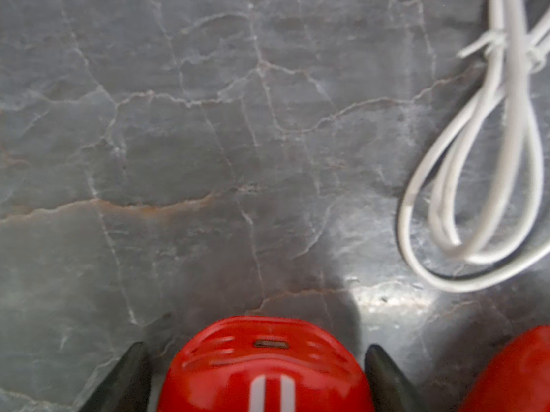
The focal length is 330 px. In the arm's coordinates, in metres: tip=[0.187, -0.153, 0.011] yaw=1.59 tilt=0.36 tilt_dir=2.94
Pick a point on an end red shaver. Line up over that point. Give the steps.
End red shaver: at (264, 407)
Spot straight below the gripper: (260, 363)
Error right in the picture ≈ -0.001 m
Error up in the picture ≈ 0.008 m, ignoring height (the point only appears below the landing spot because of the viewpoint)
Picture right, in the arm's axes = (cos(yaw), sin(yaw)) = (cos(1.59), sin(1.59)) = (-0.019, 1.000)
Picture up, in the arm's axes = (-sin(yaw), cos(yaw)) = (-1.000, -0.019)
Move = error right * picture right + error up * picture up = -0.001 * (-0.019, 1.000) + 0.008 * (-1.000, -0.019) = (-0.008, -0.001) m
Target = tip + move = (0.187, -0.153) + (-0.008, -0.001) = (0.179, -0.154) m
Distance to move = sqrt((-0.008)^2 + (-0.001)^2) = 0.008 m
Lined up before the move (within 0.02 m)? 0.008 < 0.02, so yes
